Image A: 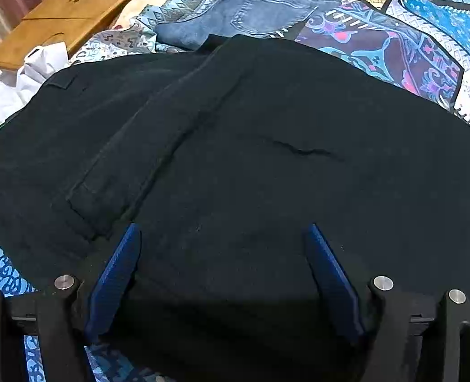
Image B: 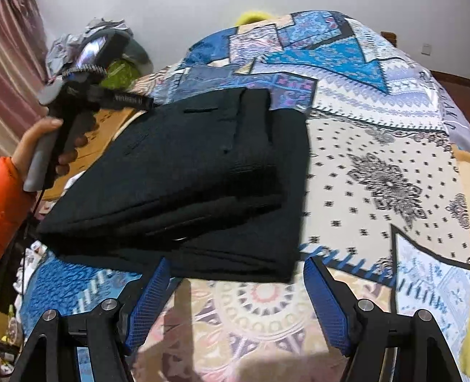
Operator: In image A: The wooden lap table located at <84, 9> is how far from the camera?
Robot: 0.449 meters
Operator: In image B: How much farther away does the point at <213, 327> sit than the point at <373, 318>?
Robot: 0.045 meters
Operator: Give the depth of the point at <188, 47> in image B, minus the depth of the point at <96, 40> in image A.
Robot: 1.061 meters
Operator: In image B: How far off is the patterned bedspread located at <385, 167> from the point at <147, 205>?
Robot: 0.244 meters
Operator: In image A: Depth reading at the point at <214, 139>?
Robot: 0.145 meters
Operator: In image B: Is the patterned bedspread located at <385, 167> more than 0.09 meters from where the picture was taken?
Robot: Yes
